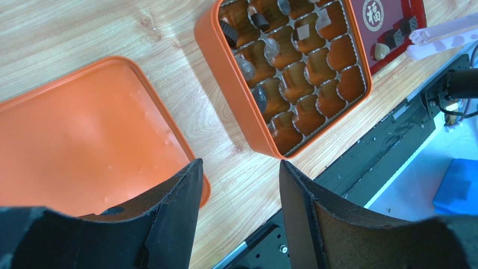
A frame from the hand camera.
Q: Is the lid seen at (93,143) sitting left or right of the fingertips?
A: left
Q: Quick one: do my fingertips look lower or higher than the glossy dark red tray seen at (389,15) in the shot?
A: lower
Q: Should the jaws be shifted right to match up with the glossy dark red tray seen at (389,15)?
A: yes
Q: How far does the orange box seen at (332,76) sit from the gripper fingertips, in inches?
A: 8.8 in
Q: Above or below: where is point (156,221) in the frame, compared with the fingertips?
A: below
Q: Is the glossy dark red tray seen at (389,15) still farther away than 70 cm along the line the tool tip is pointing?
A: no
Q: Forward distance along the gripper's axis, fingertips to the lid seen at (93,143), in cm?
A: 6.3 cm
